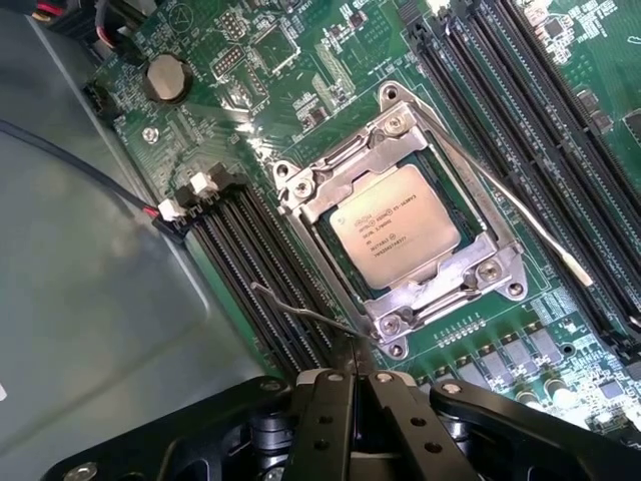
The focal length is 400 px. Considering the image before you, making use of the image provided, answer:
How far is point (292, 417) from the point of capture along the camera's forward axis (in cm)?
10.2

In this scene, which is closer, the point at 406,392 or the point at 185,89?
the point at 406,392

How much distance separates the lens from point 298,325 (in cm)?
18.5

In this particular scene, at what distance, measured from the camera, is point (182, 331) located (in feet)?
0.55

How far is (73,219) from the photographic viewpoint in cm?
14.9

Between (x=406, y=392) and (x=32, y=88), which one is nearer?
(x=406, y=392)

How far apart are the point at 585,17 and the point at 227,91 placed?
0.14m

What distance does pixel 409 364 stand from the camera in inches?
6.95

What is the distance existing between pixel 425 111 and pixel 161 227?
0.422ft

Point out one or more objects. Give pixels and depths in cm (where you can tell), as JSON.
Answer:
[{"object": "cpu", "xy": [396, 225], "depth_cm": 16.2}, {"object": "thin wire lever", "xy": [520, 205]}]

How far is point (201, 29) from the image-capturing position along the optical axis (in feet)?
0.59

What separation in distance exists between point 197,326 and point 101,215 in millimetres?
62

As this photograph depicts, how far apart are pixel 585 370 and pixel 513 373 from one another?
0.091 ft

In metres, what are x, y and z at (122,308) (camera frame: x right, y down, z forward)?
(-0.074, 0.024, 0.147)

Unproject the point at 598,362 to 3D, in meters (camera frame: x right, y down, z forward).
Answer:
(0.113, 0.047, 0.158)

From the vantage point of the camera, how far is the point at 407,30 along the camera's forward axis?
158mm

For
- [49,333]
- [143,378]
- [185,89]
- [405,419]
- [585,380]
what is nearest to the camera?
[405,419]

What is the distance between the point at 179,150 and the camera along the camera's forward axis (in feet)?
0.63
